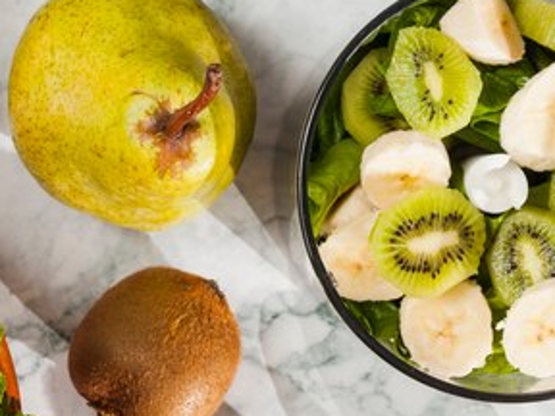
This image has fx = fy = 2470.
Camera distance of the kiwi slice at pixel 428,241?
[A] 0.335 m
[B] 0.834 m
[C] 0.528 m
[B]
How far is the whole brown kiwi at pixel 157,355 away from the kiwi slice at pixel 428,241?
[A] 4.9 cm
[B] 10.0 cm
[B]
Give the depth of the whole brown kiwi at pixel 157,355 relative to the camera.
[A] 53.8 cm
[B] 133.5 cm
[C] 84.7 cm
[C]
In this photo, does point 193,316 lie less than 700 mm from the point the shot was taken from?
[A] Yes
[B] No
[B]
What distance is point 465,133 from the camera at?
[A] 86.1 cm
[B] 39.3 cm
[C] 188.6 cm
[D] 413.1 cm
[A]
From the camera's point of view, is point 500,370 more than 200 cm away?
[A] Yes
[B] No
[B]
